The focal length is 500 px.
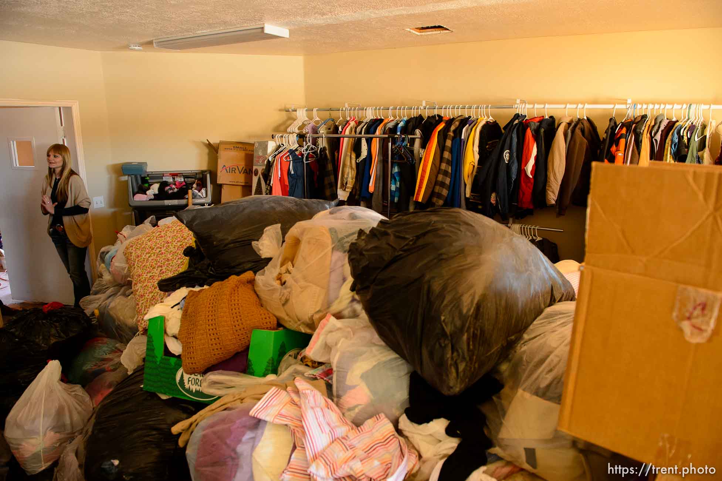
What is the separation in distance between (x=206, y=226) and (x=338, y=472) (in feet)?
4.46

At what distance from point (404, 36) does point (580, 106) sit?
1447 mm

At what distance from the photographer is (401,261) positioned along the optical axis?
1.29 meters

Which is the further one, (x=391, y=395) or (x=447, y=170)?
(x=447, y=170)

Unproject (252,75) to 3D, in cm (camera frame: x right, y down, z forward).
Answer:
(-112, -170, 518)

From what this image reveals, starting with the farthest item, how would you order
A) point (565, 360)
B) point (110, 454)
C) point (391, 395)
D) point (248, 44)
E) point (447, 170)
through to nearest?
1. point (248, 44)
2. point (447, 170)
3. point (110, 454)
4. point (391, 395)
5. point (565, 360)

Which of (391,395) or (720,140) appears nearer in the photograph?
(391,395)

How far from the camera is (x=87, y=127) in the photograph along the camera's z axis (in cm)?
480

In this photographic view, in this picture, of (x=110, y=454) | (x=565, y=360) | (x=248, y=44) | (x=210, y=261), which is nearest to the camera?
(x=565, y=360)

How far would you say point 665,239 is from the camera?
67 cm

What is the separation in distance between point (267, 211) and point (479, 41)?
2775 mm

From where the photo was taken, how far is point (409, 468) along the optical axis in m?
1.21

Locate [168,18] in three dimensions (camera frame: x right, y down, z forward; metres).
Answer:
(-1.25, -1.44, 3.28)

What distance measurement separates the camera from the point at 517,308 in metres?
1.20

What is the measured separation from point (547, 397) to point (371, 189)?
3.24 m

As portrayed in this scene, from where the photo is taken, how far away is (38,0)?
110 inches

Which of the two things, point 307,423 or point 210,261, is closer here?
point 307,423

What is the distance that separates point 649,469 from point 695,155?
9.38 ft

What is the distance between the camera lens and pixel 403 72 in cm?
468

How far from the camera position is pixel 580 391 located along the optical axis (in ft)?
2.54

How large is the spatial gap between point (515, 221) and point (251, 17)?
2.47 metres

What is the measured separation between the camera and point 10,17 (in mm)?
3225

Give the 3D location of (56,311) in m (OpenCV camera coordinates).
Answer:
(-1.65, 0.38, 2.73)
